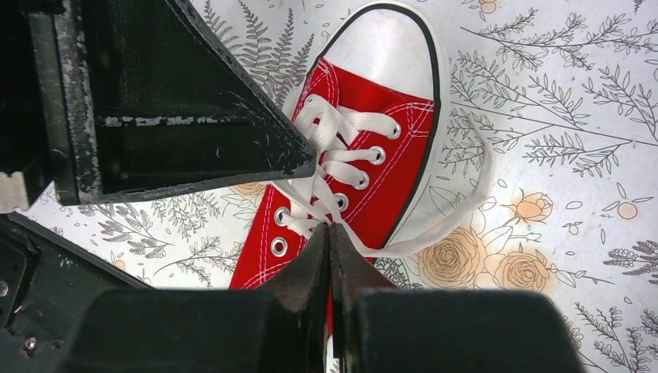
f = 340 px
Q: Quick one: depth of point (625, 235)?
A: Somewhere near 18.3 cm.
Q: Quick one: depth of point (3, 238)?
A: Somewhere near 29.3 cm.
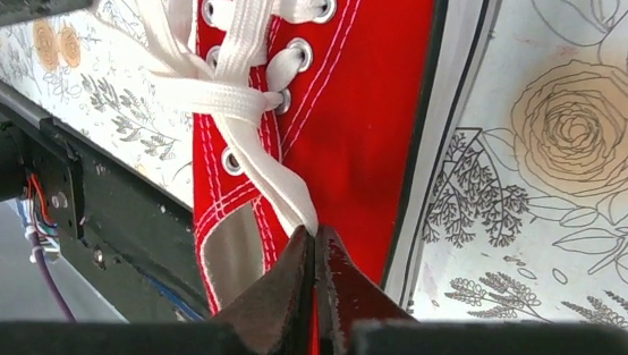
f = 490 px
Q: Quick one: depth of point (546, 285)?
A: Somewhere near 15.6 cm.
Q: Quick one: depth of point (272, 184)?
A: Somewhere near 13.9 cm.
